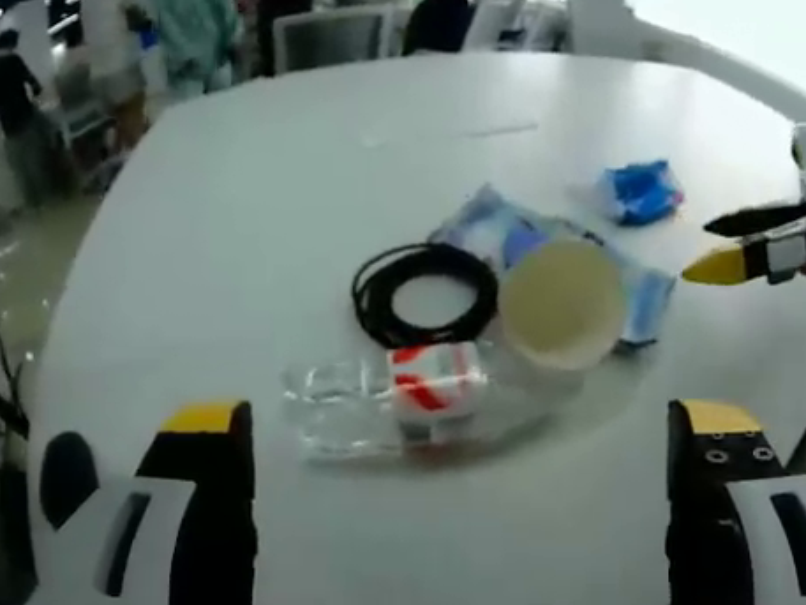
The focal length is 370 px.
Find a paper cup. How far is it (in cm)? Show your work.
Location: (561, 302)
Opposite edges: (562, 240), (562, 369)
Apparent size = 369 - 240 = 129 px
Real size ~ 6.8 cm
Distance from the camera = focal length * real size / apparent size = 370 * 6.8 / 129 = 19.5 cm
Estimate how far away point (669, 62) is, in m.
2.08
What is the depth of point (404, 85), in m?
0.76
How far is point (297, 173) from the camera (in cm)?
44.6
